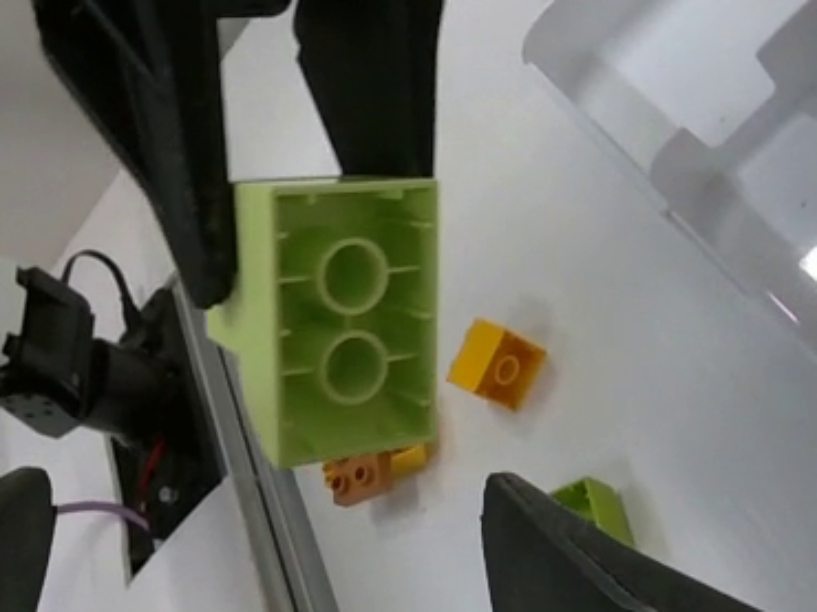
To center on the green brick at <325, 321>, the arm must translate right.
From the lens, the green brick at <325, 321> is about 15 cm away.
